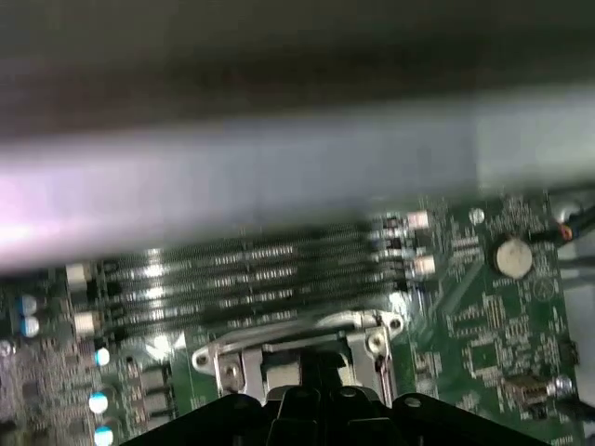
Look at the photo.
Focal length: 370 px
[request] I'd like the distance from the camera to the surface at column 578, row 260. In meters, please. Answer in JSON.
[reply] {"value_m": 0.214}
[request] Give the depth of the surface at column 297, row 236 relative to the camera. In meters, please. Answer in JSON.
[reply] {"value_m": 0.176}
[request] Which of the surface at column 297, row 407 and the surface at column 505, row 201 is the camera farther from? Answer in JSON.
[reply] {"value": "surface at column 505, row 201"}
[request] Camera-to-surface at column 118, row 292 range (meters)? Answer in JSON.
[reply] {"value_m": 0.163}
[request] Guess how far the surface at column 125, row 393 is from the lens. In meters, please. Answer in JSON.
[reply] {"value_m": 0.166}
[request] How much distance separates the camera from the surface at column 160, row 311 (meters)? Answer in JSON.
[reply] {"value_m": 0.167}
